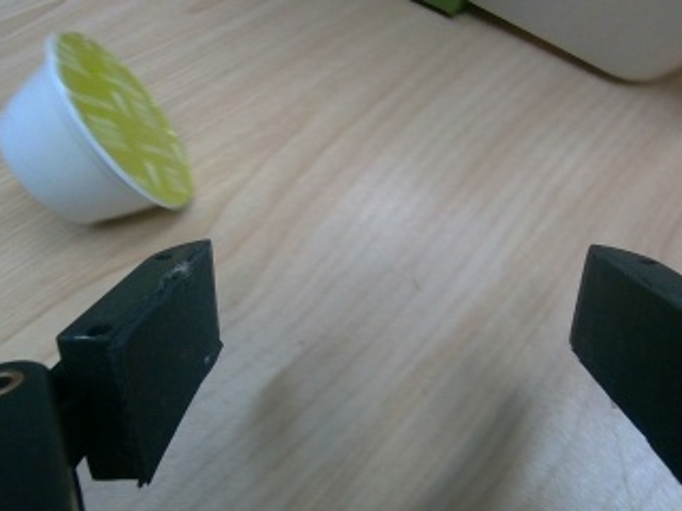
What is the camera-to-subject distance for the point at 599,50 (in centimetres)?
16.1

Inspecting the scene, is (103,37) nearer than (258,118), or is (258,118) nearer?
(258,118)

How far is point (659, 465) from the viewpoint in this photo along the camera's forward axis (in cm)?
10.3

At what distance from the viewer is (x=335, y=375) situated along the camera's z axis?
11.9 cm

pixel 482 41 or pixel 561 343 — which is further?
pixel 482 41

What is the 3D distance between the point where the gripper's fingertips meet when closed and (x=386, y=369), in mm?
22

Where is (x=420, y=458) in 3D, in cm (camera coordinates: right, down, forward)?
(1.9, 4.8, 10.7)

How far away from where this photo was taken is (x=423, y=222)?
141mm

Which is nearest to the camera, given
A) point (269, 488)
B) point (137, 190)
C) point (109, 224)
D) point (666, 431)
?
point (666, 431)

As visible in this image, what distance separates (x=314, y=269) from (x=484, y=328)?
0.165ft

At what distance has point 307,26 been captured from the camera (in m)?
0.196

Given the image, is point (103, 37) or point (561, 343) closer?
point (561, 343)

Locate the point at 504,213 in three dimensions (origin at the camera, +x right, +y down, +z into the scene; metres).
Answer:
(0.050, -0.013, 0.140)

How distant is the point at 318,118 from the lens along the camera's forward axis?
16.7 cm

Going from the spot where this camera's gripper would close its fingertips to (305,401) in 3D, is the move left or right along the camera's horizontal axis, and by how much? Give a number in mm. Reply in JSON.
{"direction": "left", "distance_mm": 22}

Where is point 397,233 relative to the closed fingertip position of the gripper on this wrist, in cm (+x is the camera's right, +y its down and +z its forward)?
(0.4, -1.4, 2.6)

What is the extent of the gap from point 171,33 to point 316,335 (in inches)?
6.03

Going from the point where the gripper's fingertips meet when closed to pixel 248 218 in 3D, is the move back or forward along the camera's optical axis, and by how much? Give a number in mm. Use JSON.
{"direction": "forward", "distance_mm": 32}

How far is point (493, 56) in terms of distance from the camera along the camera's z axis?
7.03 inches

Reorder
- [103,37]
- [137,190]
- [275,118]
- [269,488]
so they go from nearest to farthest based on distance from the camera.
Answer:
[269,488] → [137,190] → [275,118] → [103,37]

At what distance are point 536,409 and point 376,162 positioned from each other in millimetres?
88

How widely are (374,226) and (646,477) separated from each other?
0.303ft

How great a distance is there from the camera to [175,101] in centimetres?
17.6

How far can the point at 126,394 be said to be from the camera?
0.065m

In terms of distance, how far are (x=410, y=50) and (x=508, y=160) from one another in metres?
0.066

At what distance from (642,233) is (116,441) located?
14.4cm

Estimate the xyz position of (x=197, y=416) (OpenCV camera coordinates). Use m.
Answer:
(-0.036, 0.040, 0.116)
